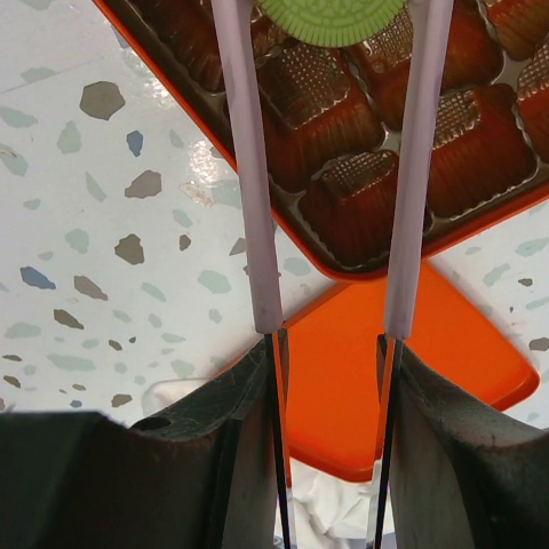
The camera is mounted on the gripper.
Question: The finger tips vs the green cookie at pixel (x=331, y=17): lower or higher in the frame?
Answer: lower

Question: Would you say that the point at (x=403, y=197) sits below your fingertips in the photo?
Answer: no

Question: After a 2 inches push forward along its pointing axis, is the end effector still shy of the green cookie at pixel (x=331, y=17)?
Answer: no

